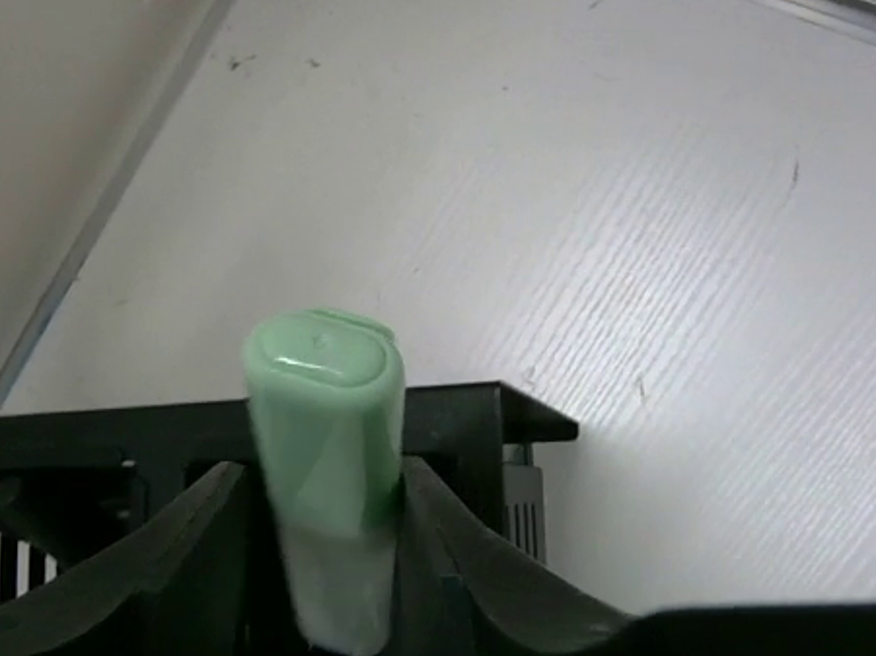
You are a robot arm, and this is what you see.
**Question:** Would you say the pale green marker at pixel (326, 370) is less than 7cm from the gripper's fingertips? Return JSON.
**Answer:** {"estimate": true}

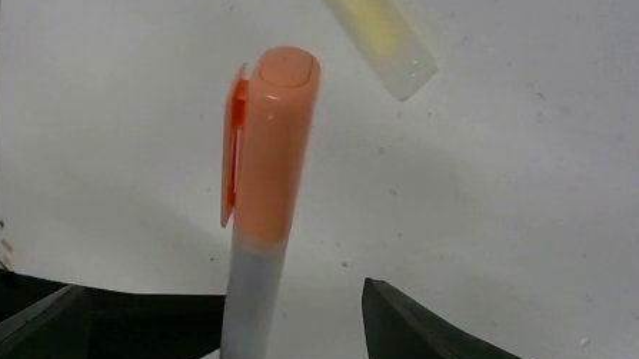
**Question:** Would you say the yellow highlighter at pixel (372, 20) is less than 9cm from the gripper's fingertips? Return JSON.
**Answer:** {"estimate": false}

